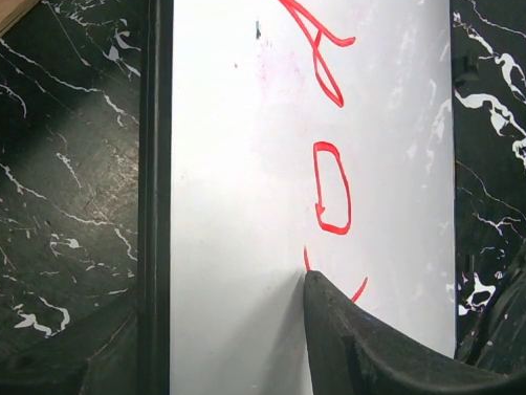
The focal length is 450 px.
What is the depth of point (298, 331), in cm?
14.3
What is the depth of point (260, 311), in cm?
12.6
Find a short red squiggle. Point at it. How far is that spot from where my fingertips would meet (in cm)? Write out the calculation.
Where the fingertips would meet: at (237, 279), depth ≈ 14.9 cm
Short red squiggle: at (322, 147), depth ≈ 15.9 cm
Ahead = object depth − fingertip depth = 15.9 − 14.9 = 1.0 cm
Right of the fingertips ≈ 3.0 cm
Down from the fingertips ≈ -4.5 cm
Total distance = √(ahead² + right² + down²) = √(1.0² + 3.0² + (-4.5)²) = 5.5 cm
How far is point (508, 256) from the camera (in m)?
0.369
